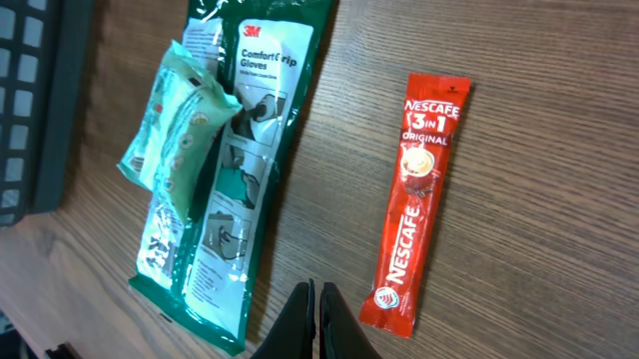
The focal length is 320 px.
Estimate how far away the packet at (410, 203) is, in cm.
18.8
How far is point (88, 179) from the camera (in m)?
0.369
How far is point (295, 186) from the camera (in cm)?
23.7
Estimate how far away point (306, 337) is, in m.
0.067
